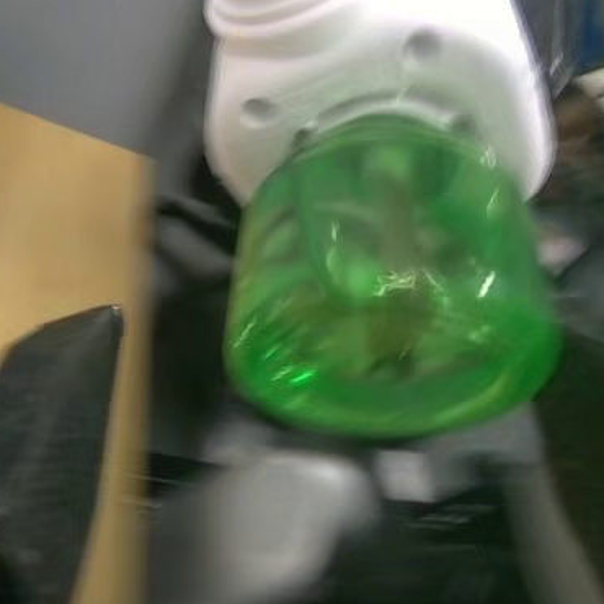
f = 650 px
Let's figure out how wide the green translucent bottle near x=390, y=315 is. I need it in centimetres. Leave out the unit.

4.3

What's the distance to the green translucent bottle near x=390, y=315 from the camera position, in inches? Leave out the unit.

3.2

